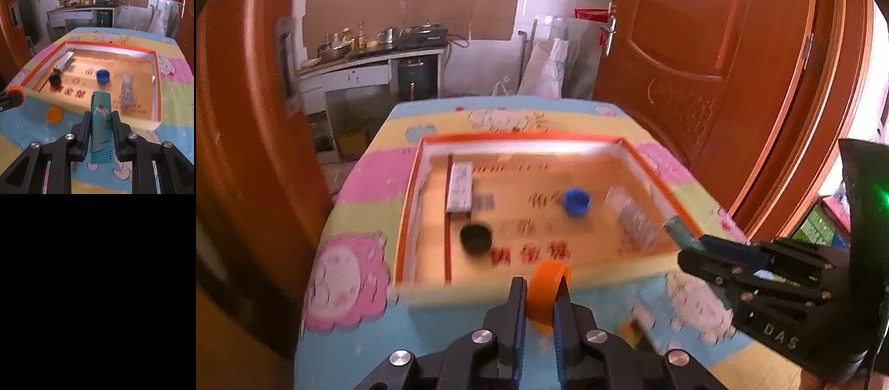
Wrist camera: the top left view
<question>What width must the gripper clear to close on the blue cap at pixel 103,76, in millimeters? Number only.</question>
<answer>30</answer>
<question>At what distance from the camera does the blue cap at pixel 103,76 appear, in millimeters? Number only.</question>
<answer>256</answer>
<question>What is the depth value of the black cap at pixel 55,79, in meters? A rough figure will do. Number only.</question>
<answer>0.25</answer>
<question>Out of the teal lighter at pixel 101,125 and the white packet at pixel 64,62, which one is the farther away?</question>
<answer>white packet</answer>
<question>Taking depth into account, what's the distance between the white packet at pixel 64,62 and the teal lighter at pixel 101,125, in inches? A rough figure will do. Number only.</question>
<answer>9</answer>
